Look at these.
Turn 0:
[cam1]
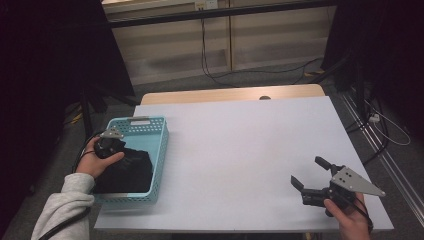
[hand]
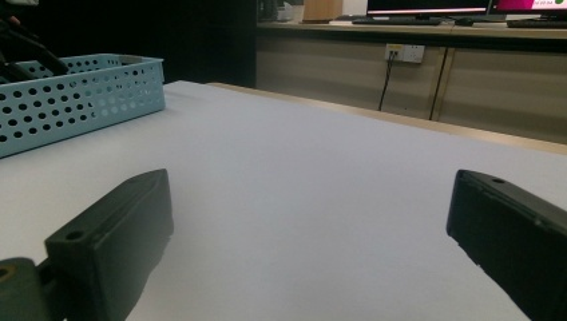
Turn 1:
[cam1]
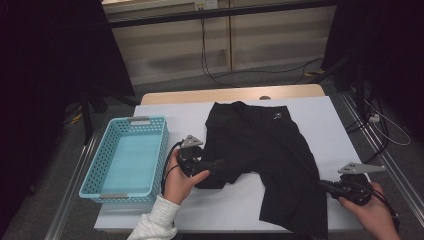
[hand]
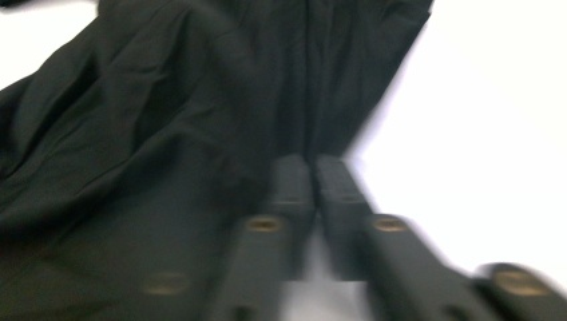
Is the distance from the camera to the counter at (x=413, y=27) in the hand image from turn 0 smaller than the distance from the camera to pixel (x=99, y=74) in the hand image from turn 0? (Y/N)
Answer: N.
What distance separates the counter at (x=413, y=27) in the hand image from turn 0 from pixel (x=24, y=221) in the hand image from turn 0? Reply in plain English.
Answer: I'd say 149 cm.
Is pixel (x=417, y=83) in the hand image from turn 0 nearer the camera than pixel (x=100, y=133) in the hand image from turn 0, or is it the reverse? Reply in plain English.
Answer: Pixel (x=100, y=133) in the hand image from turn 0 is in front.
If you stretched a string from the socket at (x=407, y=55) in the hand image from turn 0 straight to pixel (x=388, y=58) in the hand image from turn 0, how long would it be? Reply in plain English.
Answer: That's roughly 9 cm.
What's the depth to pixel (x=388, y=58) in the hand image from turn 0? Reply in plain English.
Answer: That's 141 cm.
